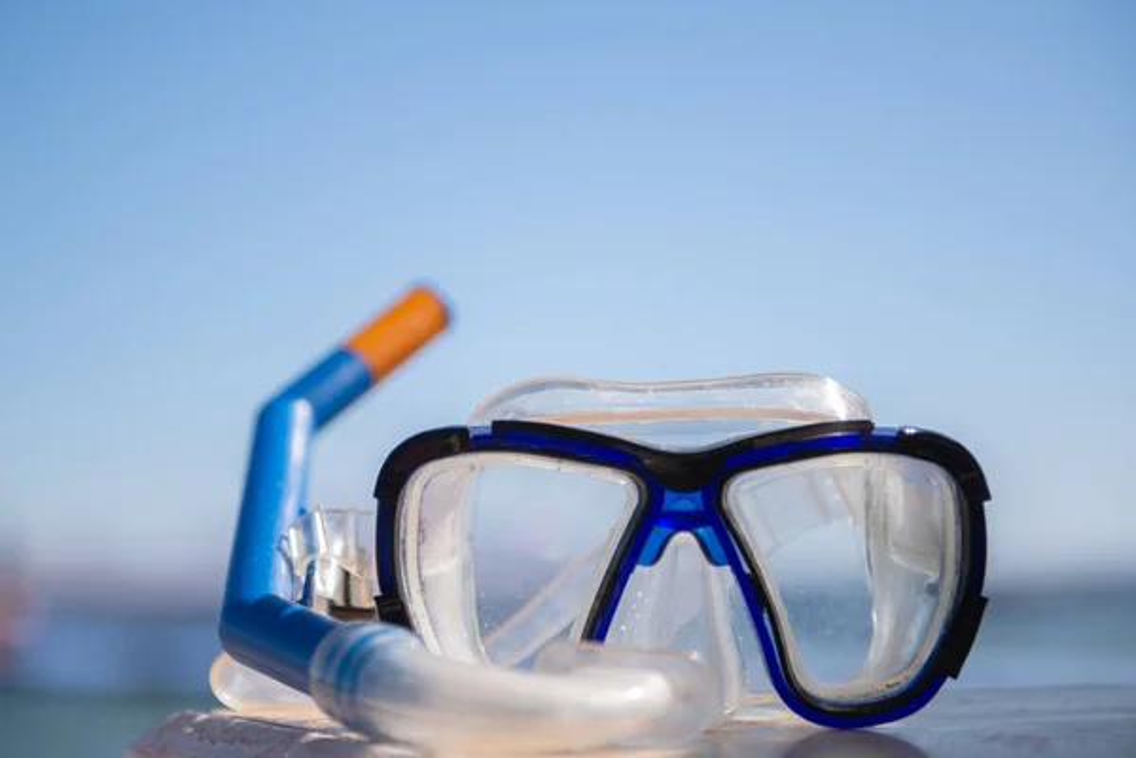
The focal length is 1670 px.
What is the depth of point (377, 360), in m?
0.59
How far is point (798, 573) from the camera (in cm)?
48.7
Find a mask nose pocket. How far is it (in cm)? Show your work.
Location: (686, 614)
Opposite edges: (642, 567), (745, 688)
Span in pixels = sqrt((745 - 642)^2 + (688 - 567)^2) = 159 px
True span ≈ 4.6 cm
Depth = focal length * true span / span in pixels = 1670 * 4.6 / 159 = 48.3 cm
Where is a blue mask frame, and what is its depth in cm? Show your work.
Location: (716, 529)
Opposite edges: (387, 461), (983, 580)
Span in pixels = sqrt((983 - 387)^2 + (580 - 461)^2) = 608 px
True span ≈ 16.6 cm
Depth = focal length * true span / span in pixels = 1670 * 16.6 / 608 = 45.6 cm
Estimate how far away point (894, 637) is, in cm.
46.6
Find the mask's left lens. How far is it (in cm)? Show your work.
Location: (852, 565)
Opposite edges: (826, 457), (887, 696)
Span in pixels = sqrt((887 - 826)^2 + (696 - 457)^2) = 247 px
True span ≈ 7.0 cm
Depth = focal length * true span / span in pixels = 1670 * 7.0 / 247 = 47.3 cm
